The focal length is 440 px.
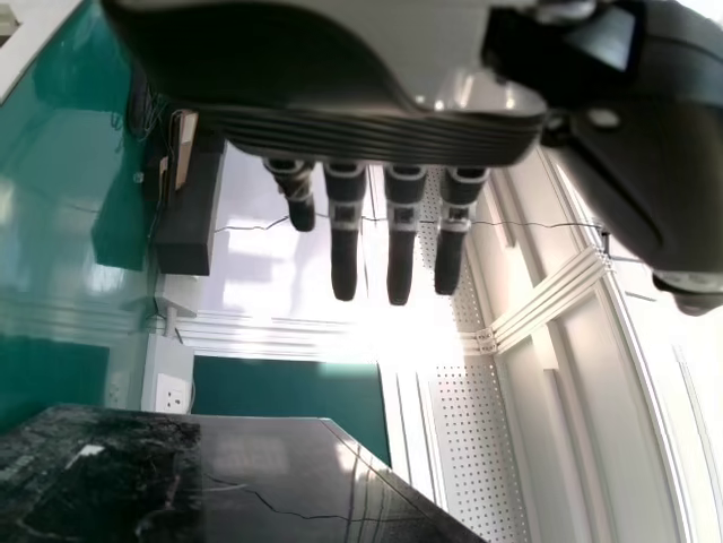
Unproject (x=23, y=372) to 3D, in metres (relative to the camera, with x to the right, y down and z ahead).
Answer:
(-0.278, 0.090, 0.276)

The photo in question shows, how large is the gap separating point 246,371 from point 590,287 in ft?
2.668

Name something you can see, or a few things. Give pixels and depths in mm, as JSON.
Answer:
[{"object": "socket plate", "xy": [175, 391], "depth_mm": 911}]

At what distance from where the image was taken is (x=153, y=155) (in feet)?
2.289

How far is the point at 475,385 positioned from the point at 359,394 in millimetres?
329

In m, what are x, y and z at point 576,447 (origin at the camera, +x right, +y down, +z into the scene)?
(0.483, 0.441, 0.910)

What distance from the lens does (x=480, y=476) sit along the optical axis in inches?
40.26

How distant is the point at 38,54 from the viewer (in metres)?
0.250

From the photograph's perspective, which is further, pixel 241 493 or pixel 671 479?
pixel 671 479

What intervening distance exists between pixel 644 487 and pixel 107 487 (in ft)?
3.179

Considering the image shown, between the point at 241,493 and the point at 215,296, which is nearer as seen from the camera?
the point at 241,493

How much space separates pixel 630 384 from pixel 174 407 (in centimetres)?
99.1

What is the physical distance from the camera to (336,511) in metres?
0.208

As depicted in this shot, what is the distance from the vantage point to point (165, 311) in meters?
0.982

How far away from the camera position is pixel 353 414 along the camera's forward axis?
40.37 inches

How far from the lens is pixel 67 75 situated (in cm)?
31.4

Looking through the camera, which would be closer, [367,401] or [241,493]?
[241,493]

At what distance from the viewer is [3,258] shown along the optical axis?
9.60 inches
